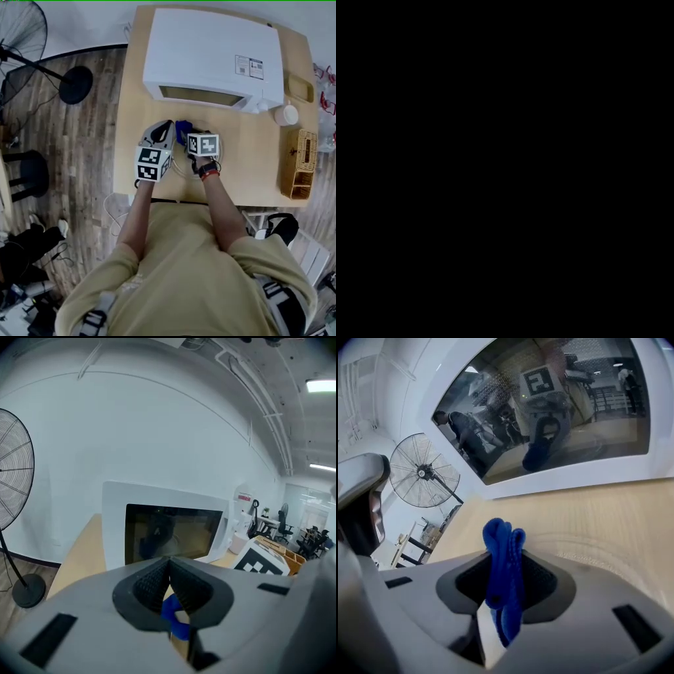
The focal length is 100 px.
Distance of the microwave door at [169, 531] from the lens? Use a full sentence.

The range from the camera to the microwave door at [169, 531] is 8.8 inches.

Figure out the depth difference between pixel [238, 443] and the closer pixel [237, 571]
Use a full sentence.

Taking pixel [237, 571] as the reference, pixel [238, 443] is farther away by 47.7 inches.

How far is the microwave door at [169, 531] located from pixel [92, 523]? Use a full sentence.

As the crow flies, the microwave door at [169, 531] to pixel [92, 523] is 20.9 inches.

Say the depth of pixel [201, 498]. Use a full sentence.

Pixel [201, 498] lies at roughly 9.0 inches from the camera.

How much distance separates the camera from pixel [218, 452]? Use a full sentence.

The distance between the lens and pixel [218, 452] is 44.6 inches.

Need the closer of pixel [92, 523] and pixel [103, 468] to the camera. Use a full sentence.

Looking at pixel [92, 523] and pixel [103, 468], what sits nearer the lens is pixel [92, 523].

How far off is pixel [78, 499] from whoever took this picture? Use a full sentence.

The range from the camera to pixel [78, 499] is 26.5 inches.

